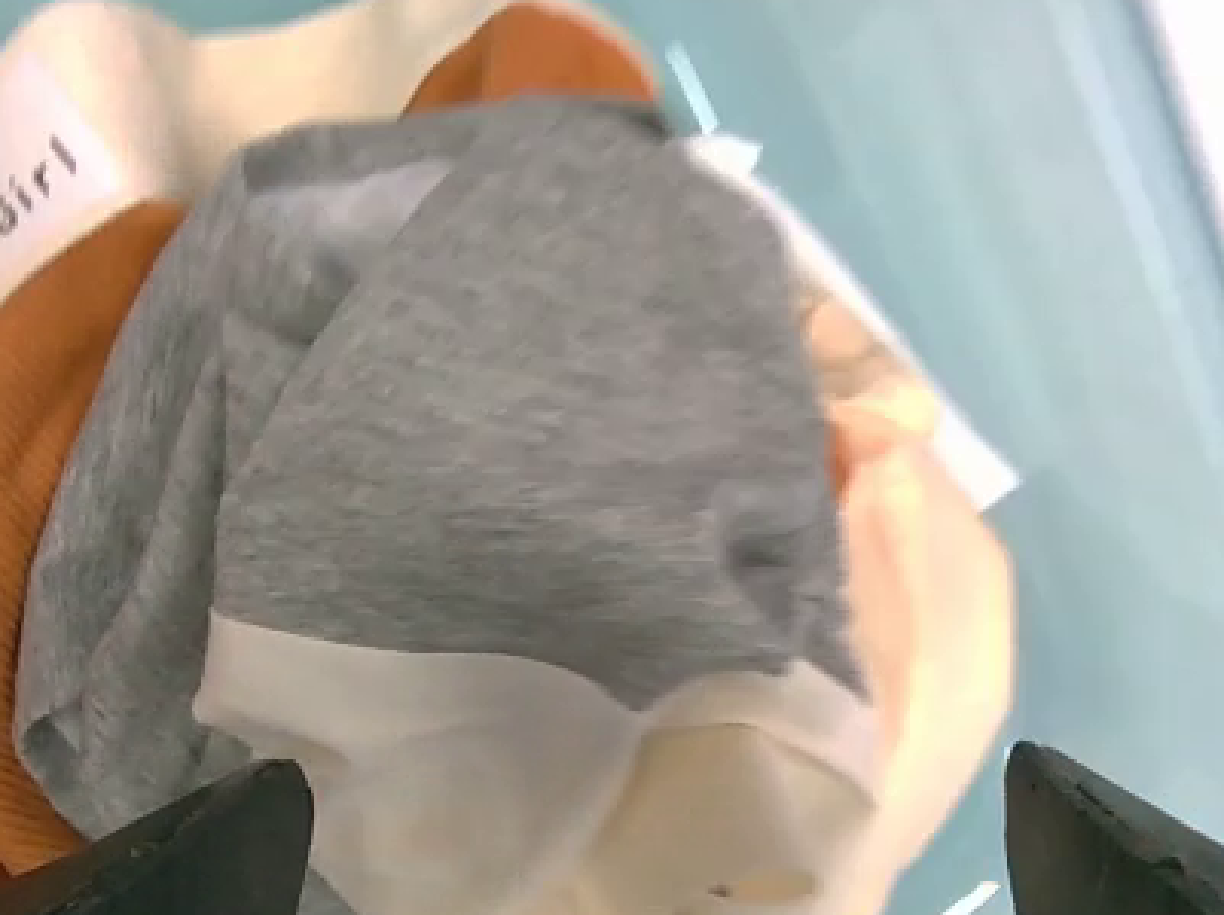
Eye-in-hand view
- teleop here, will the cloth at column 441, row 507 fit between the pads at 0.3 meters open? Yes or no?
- Yes.
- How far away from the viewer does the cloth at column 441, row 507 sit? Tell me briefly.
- Around 0.156 meters.
